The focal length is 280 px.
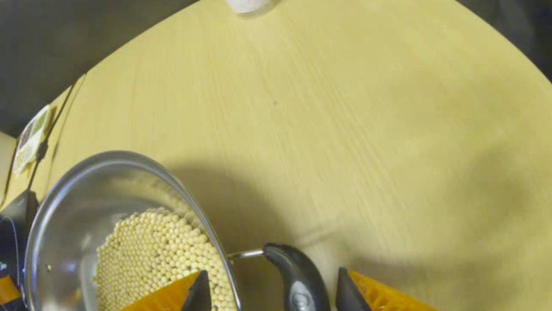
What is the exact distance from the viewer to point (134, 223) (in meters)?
0.244

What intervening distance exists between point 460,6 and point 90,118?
1.893 feet

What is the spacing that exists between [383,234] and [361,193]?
0.039 meters

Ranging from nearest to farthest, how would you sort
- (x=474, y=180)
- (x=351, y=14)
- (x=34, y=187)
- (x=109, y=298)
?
(x=474, y=180)
(x=109, y=298)
(x=351, y=14)
(x=34, y=187)

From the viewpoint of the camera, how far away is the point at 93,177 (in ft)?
0.714

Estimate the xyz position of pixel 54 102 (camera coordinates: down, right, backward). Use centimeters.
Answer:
(-15.3, -52.6, -49.6)

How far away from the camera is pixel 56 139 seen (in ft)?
1.378

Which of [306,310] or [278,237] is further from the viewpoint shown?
[278,237]

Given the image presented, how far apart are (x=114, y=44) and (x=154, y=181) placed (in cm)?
44.6

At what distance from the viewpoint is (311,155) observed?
0.744 feet

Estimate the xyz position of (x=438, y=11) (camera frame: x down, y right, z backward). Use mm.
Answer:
(-197, 195, -247)

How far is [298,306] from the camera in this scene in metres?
0.111

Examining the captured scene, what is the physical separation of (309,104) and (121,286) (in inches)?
10.82

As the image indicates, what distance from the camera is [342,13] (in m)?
0.291

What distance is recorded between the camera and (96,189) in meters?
0.227

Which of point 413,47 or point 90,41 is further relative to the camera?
point 90,41

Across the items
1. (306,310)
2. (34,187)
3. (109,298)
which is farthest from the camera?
(34,187)

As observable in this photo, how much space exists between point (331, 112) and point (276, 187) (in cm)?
8.8

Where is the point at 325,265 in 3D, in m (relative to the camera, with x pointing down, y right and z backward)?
(0.090, 0.037, -0.185)

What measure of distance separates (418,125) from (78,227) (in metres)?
0.349

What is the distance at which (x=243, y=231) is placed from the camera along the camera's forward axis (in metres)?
0.217

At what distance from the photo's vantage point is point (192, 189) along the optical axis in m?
0.251

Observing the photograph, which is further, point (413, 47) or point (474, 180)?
point (413, 47)
